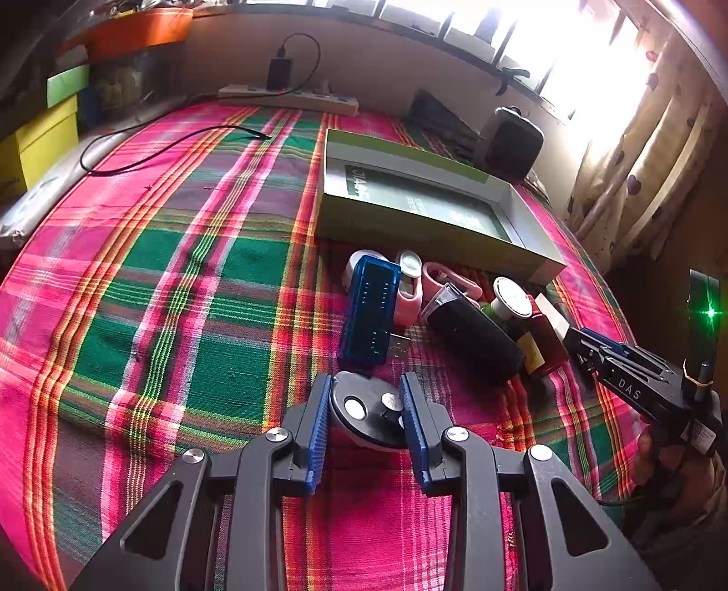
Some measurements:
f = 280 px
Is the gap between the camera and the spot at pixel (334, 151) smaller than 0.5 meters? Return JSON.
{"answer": true}
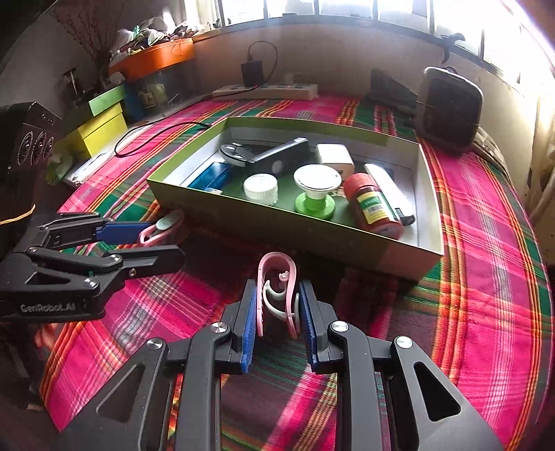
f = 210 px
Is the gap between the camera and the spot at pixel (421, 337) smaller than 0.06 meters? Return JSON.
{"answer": false}
